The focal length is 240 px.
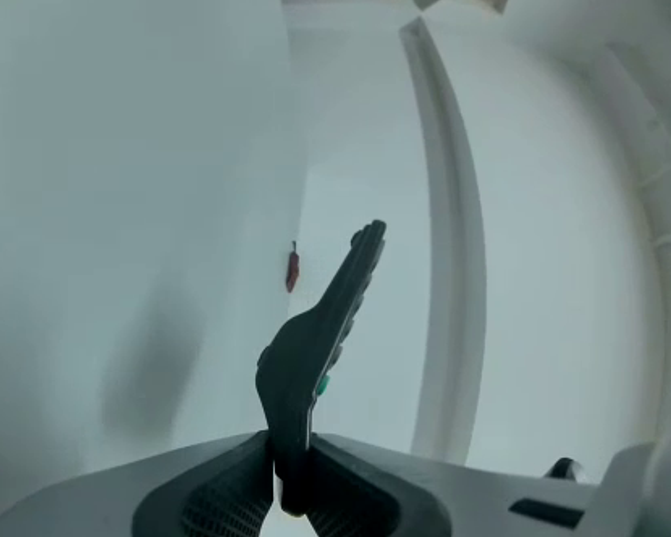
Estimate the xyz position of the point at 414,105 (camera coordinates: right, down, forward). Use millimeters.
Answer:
(438, -853, 1228)

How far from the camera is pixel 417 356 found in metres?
0.84

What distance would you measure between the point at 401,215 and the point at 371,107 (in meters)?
0.64

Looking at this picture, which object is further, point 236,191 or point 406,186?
point 406,186

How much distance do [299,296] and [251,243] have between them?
0.45 meters

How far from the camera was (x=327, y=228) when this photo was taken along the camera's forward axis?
972mm

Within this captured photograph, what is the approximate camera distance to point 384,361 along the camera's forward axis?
2.723 feet

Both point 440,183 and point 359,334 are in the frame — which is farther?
point 440,183

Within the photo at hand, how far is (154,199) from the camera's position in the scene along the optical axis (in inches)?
7.40

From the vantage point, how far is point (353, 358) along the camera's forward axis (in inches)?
32.58

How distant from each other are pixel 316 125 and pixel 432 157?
1.809 feet

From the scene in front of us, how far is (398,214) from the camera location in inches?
39.83

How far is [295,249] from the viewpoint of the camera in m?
0.93

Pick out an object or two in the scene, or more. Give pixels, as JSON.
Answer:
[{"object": "calculator", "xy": [317, 332]}]

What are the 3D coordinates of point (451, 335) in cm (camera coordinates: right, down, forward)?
(43.4, 23.0, 86.7)

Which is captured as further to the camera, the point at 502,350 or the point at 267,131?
the point at 502,350

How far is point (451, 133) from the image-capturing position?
1.12 meters

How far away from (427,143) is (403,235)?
52.5cm
